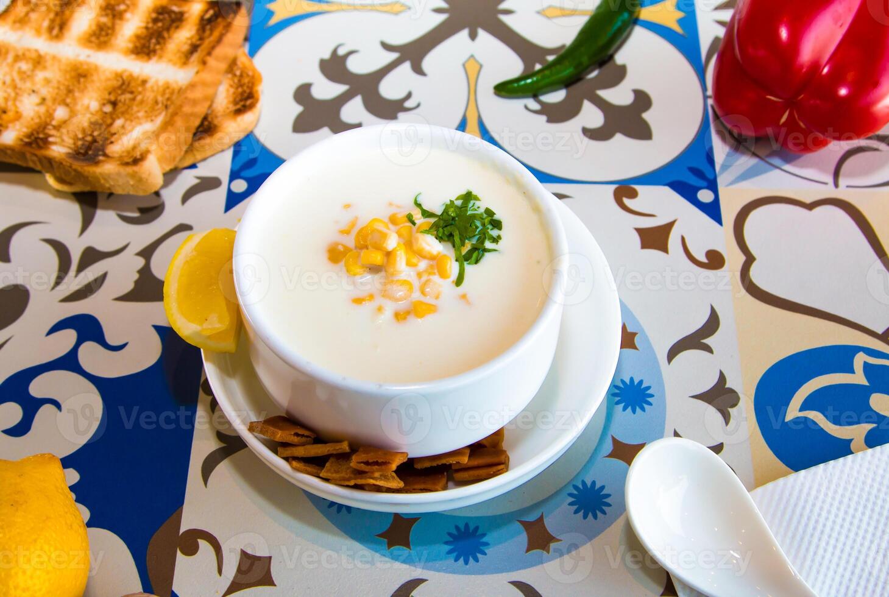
The actual distance between the grilled toast bread at [217, 119] and the white ceramic bowl at [399, 403] is close to twenty-two centimetres.
Of the white ceramic bowl and the grilled toast bread at [217, 119], the shallower in depth is the white ceramic bowl.
Measured from the camera, the farther of the chopped parsley garnish and pixel [683, 19] is pixel [683, 19].
For pixel [491, 311] versus pixel [501, 64], closer to the camera is pixel [491, 311].
Out of the white saucer plate and pixel [560, 127], the one further from the camera is pixel [560, 127].
